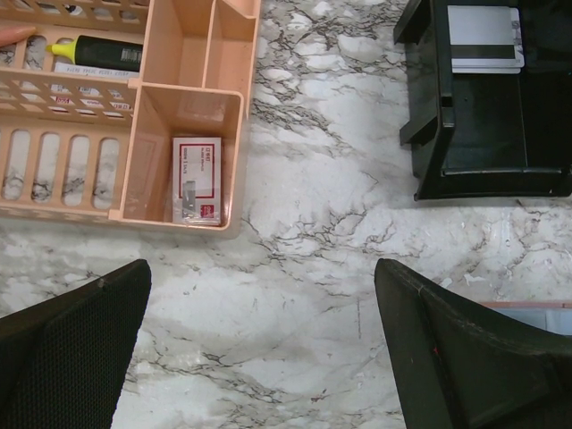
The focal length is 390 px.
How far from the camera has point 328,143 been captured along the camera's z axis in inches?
12.73

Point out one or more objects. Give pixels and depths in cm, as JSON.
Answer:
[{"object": "holder", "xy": [566, 313], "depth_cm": 31.0}, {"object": "highlighter", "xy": [96, 51], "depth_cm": 30.1}, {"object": "small box", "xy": [197, 179], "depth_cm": 29.6}]

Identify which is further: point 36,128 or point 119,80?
point 36,128

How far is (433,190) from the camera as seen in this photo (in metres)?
0.285

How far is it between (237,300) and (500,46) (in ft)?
1.002

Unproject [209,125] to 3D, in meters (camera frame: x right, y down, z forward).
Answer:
(-0.056, -0.065, 0.283)

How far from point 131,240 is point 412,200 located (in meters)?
0.230

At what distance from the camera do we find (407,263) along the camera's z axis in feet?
1.035

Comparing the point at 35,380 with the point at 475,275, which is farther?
the point at 475,275

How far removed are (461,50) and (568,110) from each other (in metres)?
0.096

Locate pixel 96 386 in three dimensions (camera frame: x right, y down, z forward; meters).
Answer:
(-0.051, 0.046, 0.103)

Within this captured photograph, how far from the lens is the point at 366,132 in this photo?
32.6cm

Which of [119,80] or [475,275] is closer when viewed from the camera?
[119,80]

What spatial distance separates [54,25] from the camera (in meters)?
0.316

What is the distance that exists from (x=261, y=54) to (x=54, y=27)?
0.172m

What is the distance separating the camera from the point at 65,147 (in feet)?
1.010

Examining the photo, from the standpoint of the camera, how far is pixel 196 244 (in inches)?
12.13

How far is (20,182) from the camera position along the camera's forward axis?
0.999 ft
